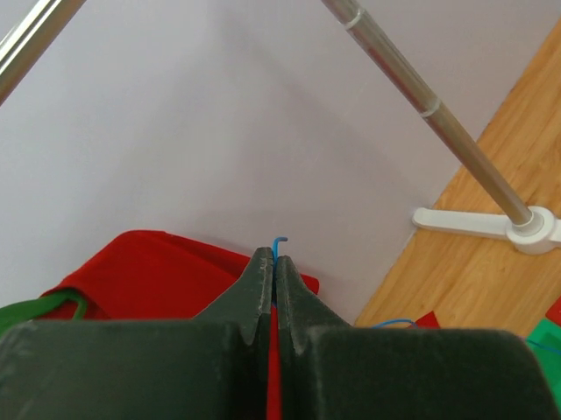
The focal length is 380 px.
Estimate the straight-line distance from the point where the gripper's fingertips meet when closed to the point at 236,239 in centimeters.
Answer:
39.2

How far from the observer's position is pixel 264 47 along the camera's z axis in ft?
1.589

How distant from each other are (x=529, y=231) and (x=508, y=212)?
0.042 metres

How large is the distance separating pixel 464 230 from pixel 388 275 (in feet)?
0.488

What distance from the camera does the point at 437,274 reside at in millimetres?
572

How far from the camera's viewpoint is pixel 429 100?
35.7cm

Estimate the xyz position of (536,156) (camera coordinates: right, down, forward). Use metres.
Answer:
(0.369, -0.078, 0.543)

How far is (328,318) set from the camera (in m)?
0.084

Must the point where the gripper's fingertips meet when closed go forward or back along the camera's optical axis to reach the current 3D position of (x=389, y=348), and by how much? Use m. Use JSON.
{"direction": "back", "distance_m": 0.116}

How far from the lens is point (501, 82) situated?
2.077 feet

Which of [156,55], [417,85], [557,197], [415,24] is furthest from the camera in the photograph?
[415,24]

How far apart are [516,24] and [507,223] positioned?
0.353 metres

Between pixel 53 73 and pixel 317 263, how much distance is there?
429 mm

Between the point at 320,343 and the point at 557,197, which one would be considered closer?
the point at 320,343

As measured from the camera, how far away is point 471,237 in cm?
55.9

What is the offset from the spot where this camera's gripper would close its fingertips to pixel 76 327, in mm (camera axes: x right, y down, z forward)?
(-17, -9, -115)

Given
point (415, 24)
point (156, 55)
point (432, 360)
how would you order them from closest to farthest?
1. point (432, 360)
2. point (156, 55)
3. point (415, 24)

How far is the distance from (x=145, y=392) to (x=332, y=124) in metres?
0.539

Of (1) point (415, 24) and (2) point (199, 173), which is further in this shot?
(1) point (415, 24)

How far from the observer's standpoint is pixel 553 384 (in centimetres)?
38.6

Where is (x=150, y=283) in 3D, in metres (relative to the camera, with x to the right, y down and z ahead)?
(-0.136, 0.077, 0.391)

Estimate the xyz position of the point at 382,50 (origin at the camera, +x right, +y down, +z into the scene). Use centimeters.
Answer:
(8.8, -13.7, 32.6)

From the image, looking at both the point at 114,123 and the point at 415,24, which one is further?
the point at 415,24

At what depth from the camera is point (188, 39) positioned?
0.451 metres

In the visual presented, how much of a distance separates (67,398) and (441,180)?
682 mm

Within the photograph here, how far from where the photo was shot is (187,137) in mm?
479

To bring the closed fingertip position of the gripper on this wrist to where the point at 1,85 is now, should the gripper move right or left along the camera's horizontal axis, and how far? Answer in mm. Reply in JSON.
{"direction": "left", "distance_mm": 167}
